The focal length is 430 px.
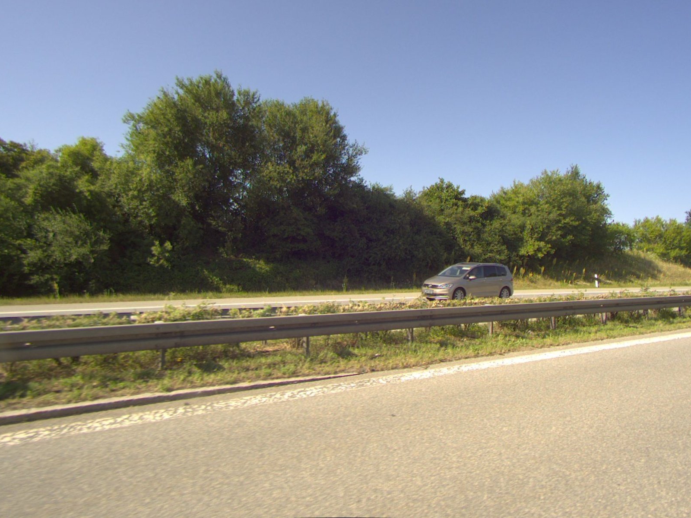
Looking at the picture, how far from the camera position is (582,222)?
40179 millimetres

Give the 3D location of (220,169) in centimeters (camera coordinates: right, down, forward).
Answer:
(-701, -482, 2391)

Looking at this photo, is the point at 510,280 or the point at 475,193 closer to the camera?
the point at 510,280

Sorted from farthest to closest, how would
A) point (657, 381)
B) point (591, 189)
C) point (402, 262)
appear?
point (591, 189), point (402, 262), point (657, 381)

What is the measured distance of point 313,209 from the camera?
24.1 meters

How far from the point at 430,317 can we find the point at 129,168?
17.9m

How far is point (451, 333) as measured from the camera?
8022mm

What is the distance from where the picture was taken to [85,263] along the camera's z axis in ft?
58.5

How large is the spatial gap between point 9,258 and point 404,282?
64.6 ft

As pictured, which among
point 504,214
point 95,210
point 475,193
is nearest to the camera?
point 95,210

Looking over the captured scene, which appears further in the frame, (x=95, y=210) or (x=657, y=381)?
(x=95, y=210)

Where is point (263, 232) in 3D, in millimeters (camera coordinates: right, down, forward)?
(-4823, -1475, 24932)

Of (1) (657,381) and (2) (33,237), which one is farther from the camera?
(2) (33,237)

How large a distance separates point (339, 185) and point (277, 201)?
4.51 m

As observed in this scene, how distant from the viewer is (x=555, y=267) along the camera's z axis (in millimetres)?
37372

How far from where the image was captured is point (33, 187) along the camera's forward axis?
18227 mm

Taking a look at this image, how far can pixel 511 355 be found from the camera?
660cm

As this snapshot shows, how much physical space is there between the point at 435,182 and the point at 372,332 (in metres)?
30.0

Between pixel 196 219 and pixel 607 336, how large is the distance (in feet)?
59.9

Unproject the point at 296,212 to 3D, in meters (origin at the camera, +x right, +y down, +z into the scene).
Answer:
(-2.75, -2.48, 23.64)

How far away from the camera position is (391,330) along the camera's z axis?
7489mm

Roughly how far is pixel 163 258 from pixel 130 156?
283 inches

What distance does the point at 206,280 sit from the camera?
2108 centimetres
